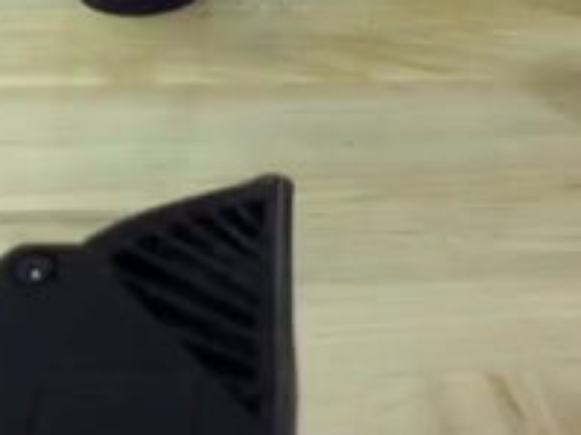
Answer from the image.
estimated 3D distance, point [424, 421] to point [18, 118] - 25.1 cm
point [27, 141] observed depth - 49.5 cm
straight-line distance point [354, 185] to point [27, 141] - 15.4 cm
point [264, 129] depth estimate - 49.9 cm
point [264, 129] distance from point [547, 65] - 15.5 cm
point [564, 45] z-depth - 55.6 cm
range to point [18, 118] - 50.9 cm
